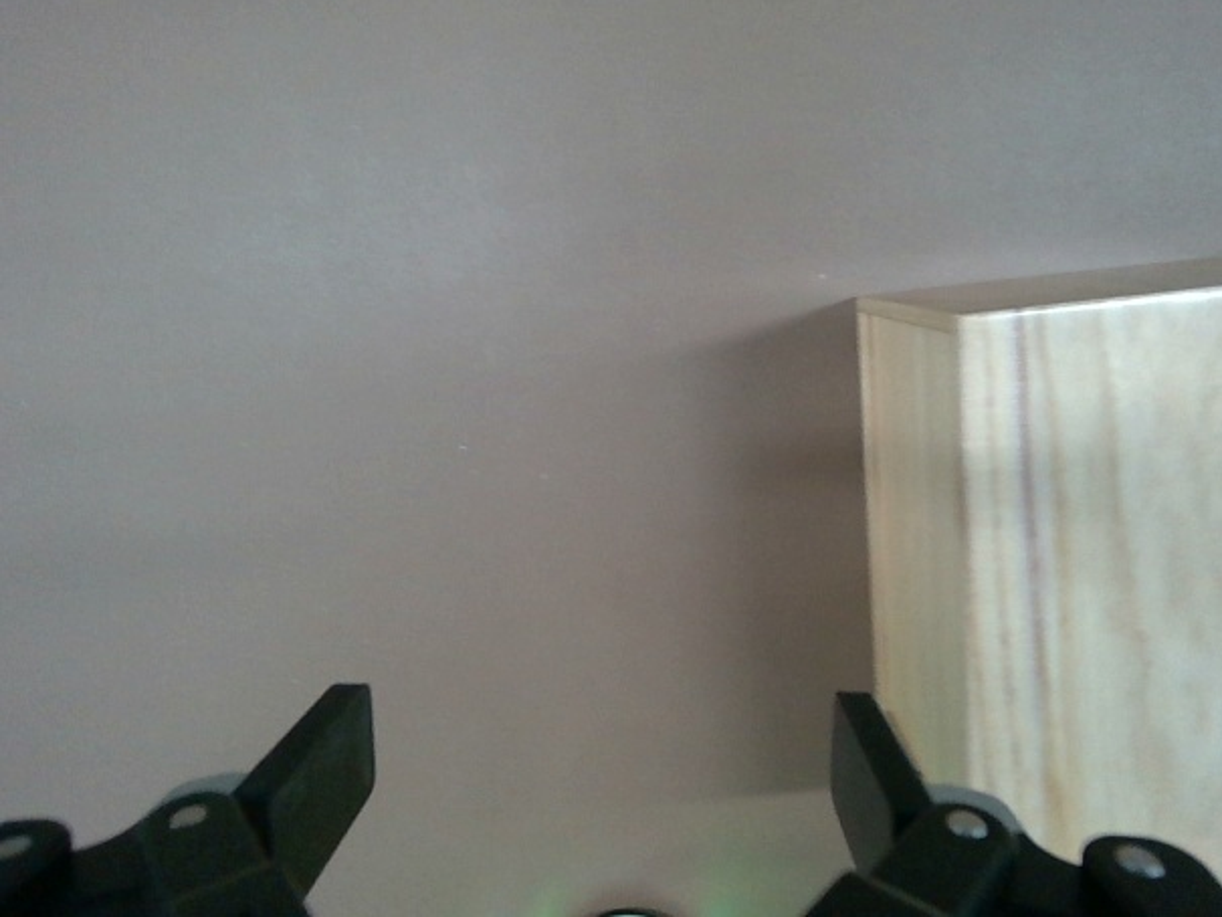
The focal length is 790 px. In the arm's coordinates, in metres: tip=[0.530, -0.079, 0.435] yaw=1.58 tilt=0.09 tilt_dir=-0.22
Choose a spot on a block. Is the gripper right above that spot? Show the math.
Block: at (1079, 433)
Going straight down, the gripper lands at: (650, 420)
Offset right in the picture ≈ 0.216 m
Offset up in the picture ≈ 0.021 m
Picture right, in the arm's axes = (cos(yaw), sin(yaw)) = (cos(1.58), sin(1.58)) = (-0.009, 1.000)
Picture up, in the arm's axes = (-sin(yaw), cos(yaw)) = (-1.000, -0.009)
Move = offset right · picture right + offset up · picture up = 0.216 · (-0.009, 1.000) + 0.021 · (-1.000, -0.009) = (-0.023, 0.216) m
Target = tip + move = (0.530, -0.079) + (-0.023, 0.216) = (0.507, 0.137) m
Distance to move = √((-0.023)² + 0.216²) = 0.217 m
Lined up (within 0.02 m)? 0.217 ≥ 0.02, so no
